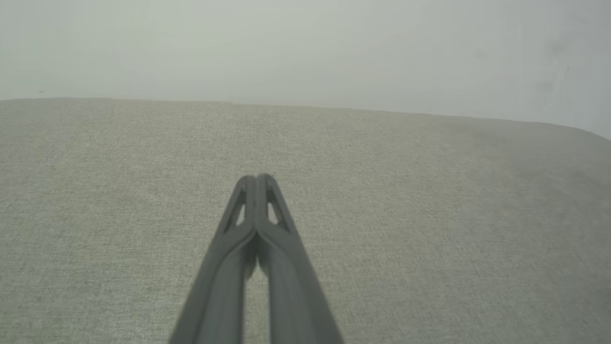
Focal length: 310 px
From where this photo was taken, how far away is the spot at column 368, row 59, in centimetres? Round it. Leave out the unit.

65

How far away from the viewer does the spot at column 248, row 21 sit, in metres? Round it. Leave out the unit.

0.56

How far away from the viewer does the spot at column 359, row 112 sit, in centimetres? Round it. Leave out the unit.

48

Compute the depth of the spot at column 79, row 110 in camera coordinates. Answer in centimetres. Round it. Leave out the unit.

37

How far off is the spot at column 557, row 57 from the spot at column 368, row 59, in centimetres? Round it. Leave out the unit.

46

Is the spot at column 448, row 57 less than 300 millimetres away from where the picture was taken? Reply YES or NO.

NO

